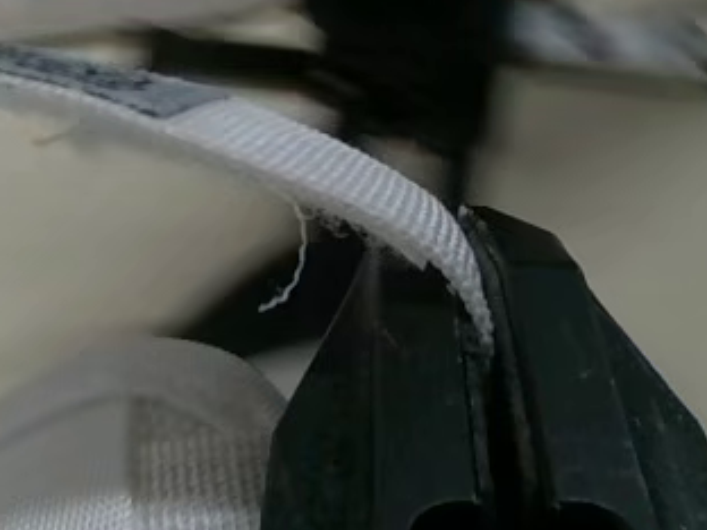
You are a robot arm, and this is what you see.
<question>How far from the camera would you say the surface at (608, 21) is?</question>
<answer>Roughly 282 mm from the viewpoint.</answer>
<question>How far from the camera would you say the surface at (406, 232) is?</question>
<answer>Roughly 73 mm from the viewpoint.</answer>
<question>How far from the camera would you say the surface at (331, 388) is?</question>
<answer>Roughly 67 mm from the viewpoint.</answer>
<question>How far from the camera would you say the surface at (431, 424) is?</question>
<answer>Roughly 63 mm from the viewpoint.</answer>
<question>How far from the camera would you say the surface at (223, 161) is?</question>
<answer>Roughly 69 mm from the viewpoint.</answer>
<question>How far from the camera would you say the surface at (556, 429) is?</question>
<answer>Roughly 63 mm from the viewpoint.</answer>
